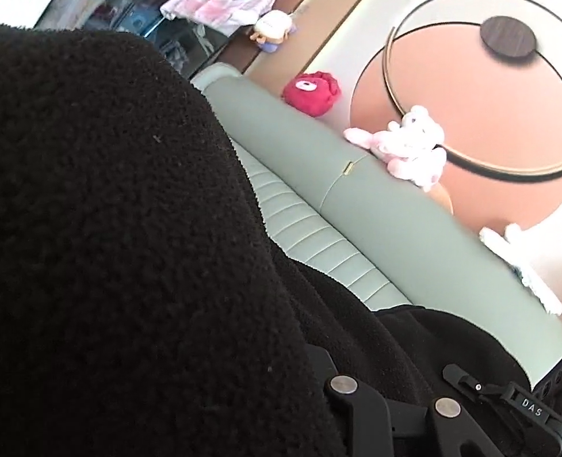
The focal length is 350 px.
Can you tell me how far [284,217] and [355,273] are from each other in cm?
22.8

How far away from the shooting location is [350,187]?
85.9 centimetres

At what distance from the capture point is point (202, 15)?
4.664 feet

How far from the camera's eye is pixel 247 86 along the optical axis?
1190 millimetres

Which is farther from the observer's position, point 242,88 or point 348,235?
point 242,88

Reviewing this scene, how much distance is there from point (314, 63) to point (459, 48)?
1.793 feet

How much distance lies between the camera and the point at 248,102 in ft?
3.732

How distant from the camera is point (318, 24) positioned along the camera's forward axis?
1263mm

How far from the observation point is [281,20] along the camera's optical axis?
128.5 centimetres

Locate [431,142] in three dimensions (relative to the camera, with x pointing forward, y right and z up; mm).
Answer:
(874, 412, 224)

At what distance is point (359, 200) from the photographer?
83.8cm

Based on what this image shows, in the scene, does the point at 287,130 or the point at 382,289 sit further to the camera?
the point at 287,130

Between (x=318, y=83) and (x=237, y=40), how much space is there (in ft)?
1.967

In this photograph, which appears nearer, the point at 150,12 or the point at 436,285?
the point at 436,285

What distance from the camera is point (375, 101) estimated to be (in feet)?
3.482

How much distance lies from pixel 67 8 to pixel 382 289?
1.931m

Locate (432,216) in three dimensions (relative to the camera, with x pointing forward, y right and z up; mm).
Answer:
(755, 347, 26)
